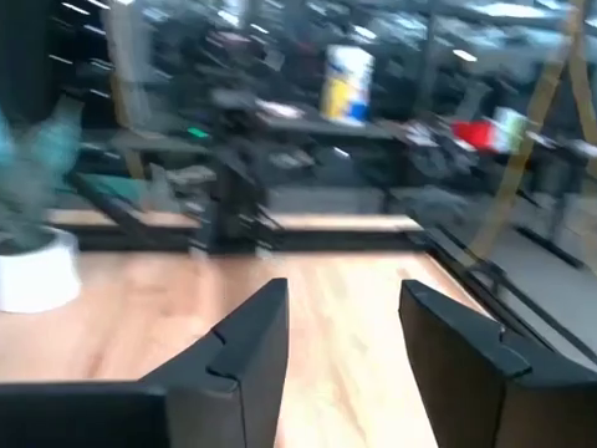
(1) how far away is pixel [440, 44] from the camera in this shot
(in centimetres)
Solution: 331.8
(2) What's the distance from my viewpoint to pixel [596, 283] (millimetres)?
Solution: 2500
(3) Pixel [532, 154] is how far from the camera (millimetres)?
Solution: 2564
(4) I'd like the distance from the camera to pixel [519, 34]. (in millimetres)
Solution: 3345
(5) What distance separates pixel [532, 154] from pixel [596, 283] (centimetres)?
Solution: 91.9
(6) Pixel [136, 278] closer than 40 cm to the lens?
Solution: no
